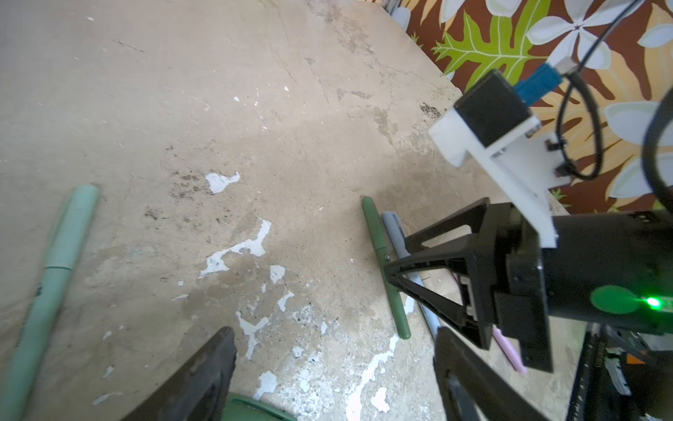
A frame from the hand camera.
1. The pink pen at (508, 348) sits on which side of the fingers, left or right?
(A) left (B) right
B
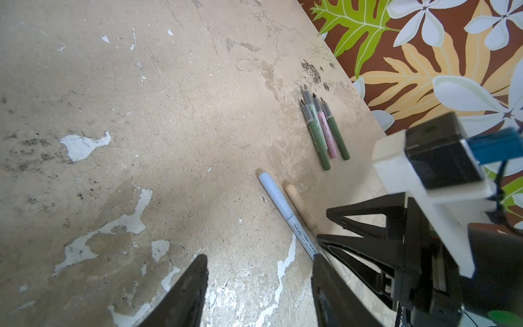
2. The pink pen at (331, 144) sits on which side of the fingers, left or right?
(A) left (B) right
B
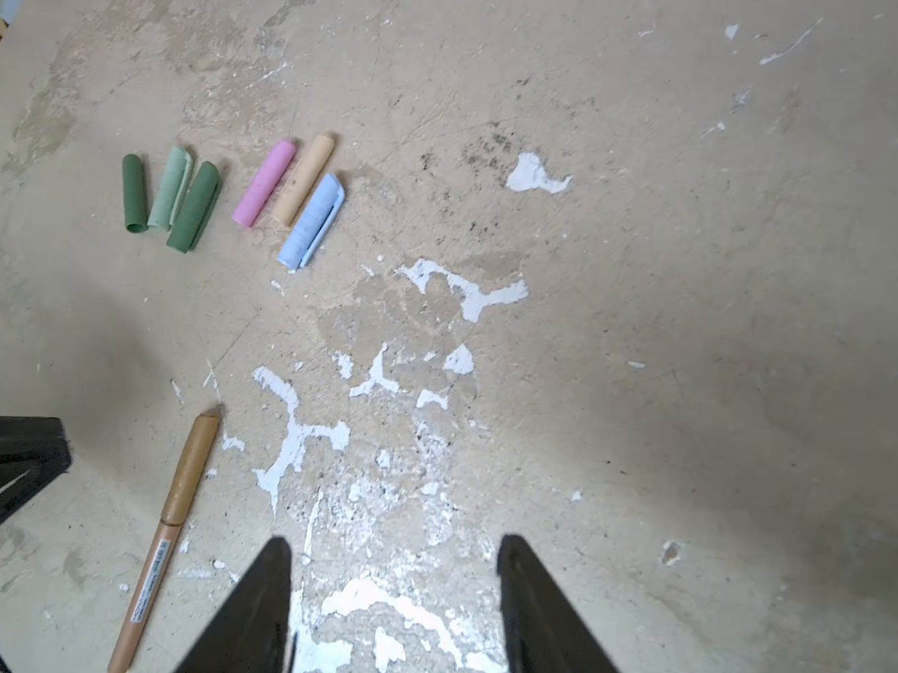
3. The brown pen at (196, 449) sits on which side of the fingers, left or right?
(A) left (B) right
A
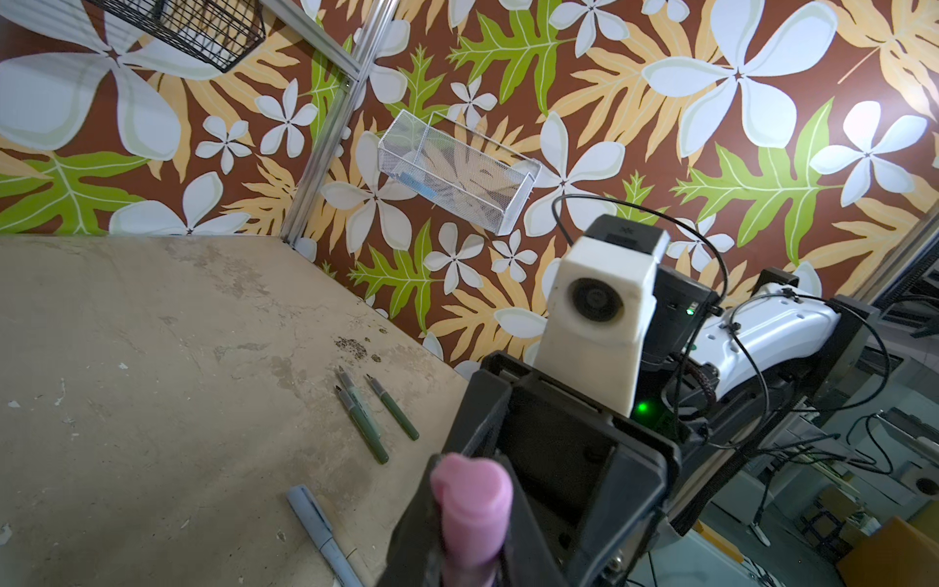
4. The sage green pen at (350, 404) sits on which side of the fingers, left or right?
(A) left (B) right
A
